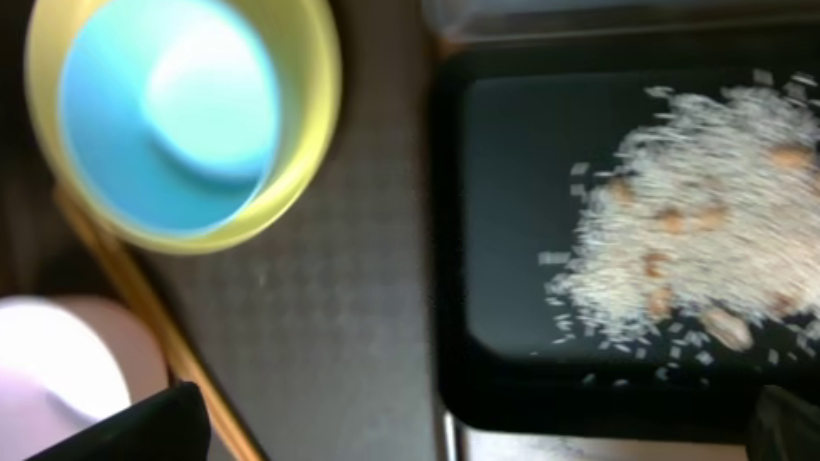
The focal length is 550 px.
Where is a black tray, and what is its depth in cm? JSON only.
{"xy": [537, 105], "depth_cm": 28.3}
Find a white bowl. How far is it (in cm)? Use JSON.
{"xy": [58, 360], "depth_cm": 35.3}
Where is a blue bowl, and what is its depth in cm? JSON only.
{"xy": [169, 90], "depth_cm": 30.9}
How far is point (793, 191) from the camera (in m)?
0.266
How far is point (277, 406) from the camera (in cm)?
33.5
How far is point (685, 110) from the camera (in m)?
0.270
